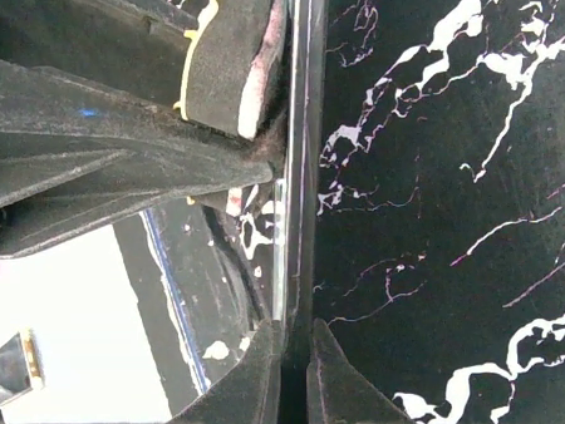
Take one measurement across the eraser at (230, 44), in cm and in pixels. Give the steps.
Physical size ≈ 1.8 cm
Endpoints: (190, 39), (282, 52)
Size in pixels = √((282 - 190)² + (52 - 39)²) = 93 px
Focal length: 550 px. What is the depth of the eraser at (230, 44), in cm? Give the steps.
Depth = focal length × physical size / size in pixels = 550 × 1.8 / 93 = 10.6 cm
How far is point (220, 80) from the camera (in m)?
0.11
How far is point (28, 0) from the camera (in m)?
0.12
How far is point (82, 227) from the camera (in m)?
0.14
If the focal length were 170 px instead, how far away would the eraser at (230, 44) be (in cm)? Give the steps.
Depth = focal length × physical size / size in pixels = 170 × 1.8 / 93 = 3.3 cm
